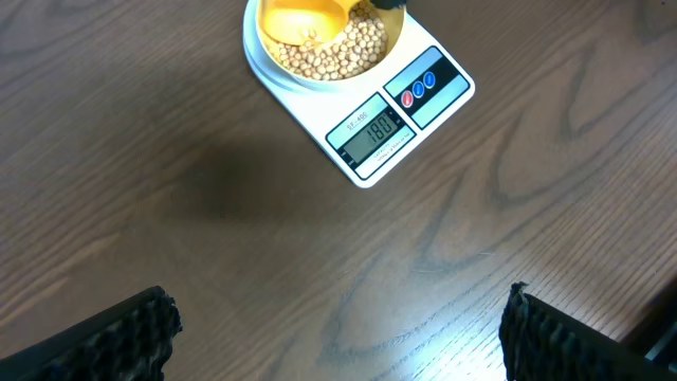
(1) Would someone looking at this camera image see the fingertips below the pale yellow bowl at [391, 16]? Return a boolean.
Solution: True
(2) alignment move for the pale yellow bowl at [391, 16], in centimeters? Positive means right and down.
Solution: 4.7, -7.8
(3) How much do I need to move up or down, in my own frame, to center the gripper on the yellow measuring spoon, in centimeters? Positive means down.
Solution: -7.4
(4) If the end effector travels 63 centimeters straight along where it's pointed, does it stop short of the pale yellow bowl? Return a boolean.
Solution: False
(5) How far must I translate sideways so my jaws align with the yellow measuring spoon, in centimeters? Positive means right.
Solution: -3.8
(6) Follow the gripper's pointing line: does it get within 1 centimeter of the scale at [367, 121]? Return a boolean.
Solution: False
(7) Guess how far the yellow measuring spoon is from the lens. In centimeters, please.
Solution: 30.4
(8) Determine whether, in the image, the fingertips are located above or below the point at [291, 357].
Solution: Above
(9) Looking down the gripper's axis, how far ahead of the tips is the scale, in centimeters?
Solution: 24.4
